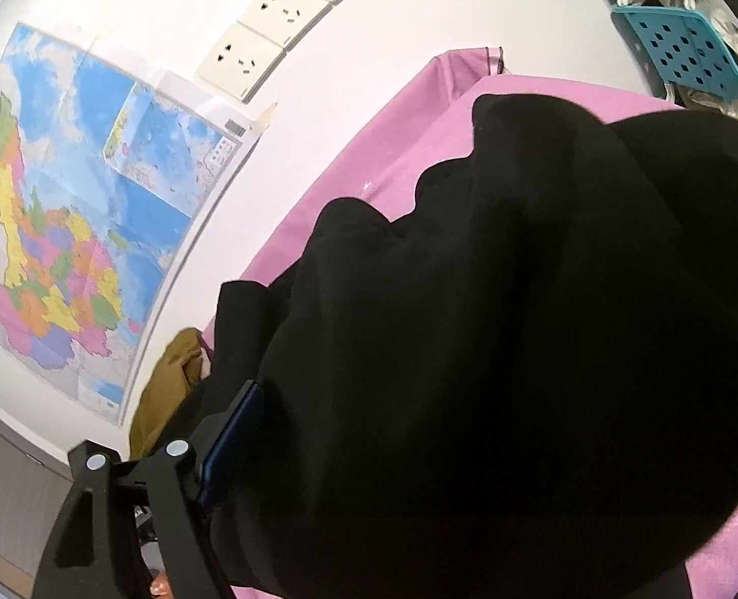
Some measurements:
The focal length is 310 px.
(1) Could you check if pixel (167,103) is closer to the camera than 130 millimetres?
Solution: no
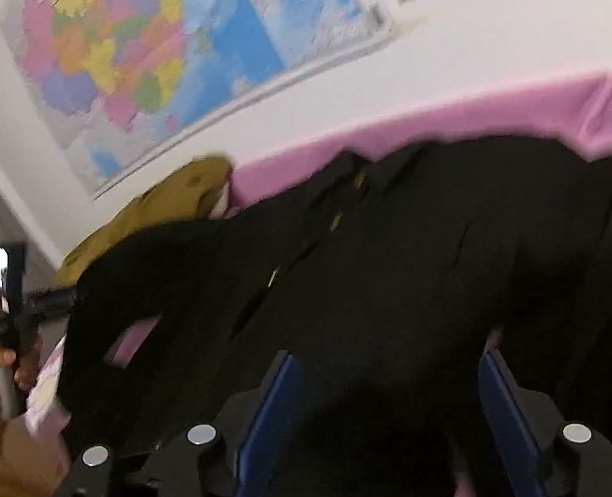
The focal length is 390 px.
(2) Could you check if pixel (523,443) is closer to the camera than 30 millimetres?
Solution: no
